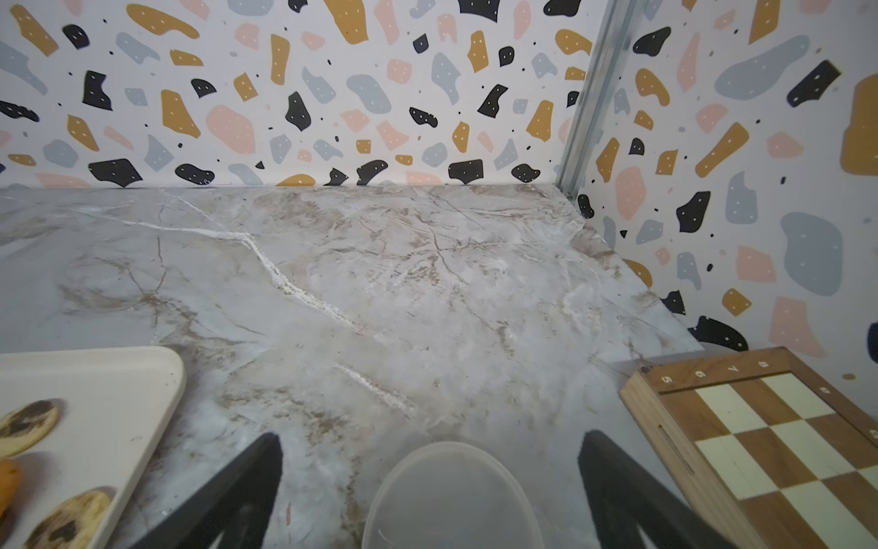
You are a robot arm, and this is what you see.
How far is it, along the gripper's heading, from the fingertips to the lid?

3.4 centimetres

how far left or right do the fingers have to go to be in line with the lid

0.8 centimetres to the right

